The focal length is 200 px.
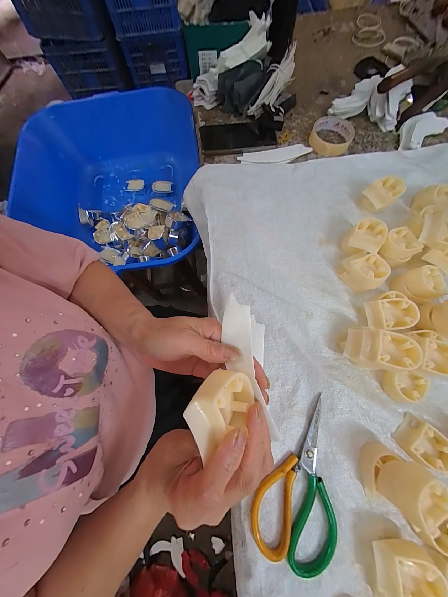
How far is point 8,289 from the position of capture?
0.165 metres

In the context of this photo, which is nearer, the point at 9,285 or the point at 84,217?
the point at 9,285

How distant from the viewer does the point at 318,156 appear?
42.6 cm

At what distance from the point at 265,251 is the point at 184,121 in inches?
21.97

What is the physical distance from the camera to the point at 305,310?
1.061 feet

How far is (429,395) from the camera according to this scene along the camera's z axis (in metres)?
0.291

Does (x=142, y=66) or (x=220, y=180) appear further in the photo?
(x=142, y=66)

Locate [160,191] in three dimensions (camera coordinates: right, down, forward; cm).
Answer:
(-21.9, -36.6, 68.0)

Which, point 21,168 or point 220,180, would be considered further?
point 21,168

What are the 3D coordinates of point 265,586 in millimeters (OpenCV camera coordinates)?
(50, 341, 235)

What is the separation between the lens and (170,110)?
607 mm

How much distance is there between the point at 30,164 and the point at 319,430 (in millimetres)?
996

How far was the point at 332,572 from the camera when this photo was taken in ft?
0.776

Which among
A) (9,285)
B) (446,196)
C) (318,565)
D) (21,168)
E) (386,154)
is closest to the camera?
(9,285)

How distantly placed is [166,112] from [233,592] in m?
1.700

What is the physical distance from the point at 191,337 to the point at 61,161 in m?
0.844

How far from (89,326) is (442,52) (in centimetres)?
88.0

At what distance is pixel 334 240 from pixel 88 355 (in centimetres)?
41.4

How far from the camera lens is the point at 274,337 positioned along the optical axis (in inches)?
12.48

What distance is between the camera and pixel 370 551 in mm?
244

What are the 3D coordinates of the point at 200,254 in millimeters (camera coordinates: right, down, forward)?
(-140, -263, 1187)

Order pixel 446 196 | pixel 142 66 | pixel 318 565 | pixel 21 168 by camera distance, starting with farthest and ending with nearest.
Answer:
pixel 142 66
pixel 21 168
pixel 446 196
pixel 318 565

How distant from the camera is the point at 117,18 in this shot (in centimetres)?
108.9
